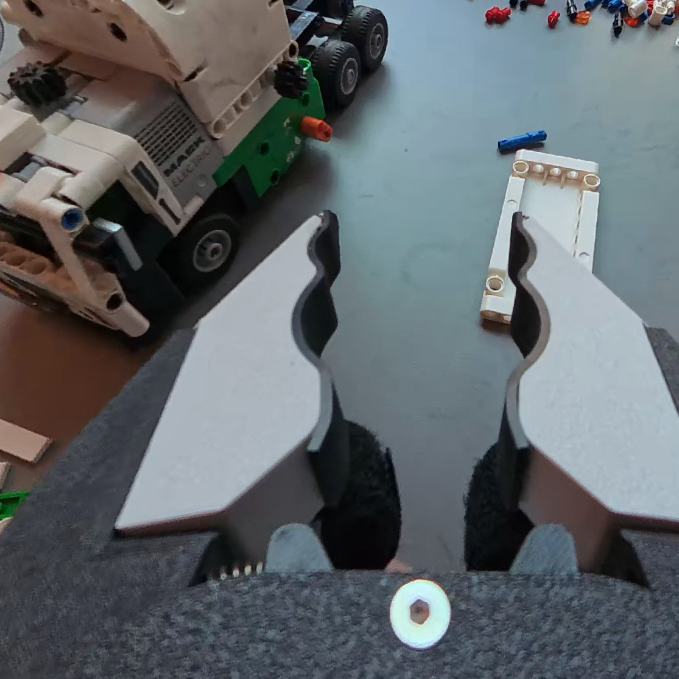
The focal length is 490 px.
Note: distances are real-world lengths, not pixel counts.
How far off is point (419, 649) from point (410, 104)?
245 mm

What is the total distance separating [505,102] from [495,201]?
0.069m

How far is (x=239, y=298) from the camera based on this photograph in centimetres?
10.6

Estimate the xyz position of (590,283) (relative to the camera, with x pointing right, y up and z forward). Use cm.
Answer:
(5.4, 1.3, 9.7)

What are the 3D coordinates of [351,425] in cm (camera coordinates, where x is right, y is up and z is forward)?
(0.6, -2.7, 17.4)

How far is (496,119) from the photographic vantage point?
0.745 feet

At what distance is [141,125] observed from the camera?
0.152 m

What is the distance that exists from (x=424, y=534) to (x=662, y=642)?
4.56 inches

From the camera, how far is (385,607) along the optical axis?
5.5 centimetres

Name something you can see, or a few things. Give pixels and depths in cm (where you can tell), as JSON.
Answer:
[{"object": "loose blue pin", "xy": [522, 140], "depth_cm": 21.4}, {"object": "flat white panel", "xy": [553, 213]}]

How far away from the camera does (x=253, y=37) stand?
16.4 centimetres

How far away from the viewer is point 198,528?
0.229 feet

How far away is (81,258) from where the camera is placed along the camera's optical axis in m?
0.148

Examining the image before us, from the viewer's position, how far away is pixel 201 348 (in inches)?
3.75
